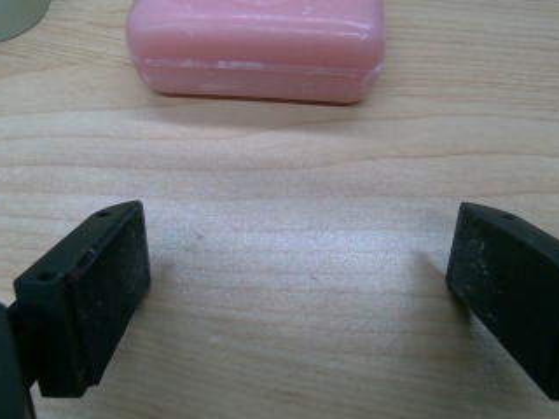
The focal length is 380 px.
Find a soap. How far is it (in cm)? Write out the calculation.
Position in the image: (287, 49)
Edges: (130, 51), (383, 51)
Size in the image = 383 − 130 = 253 px
Real size ≈ 7.4 cm
Distance = focal length × real size / size in the image = 380 × 7.4 / 253 = 11.1 cm
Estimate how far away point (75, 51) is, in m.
0.141
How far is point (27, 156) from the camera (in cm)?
12.0
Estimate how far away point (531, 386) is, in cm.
9.1
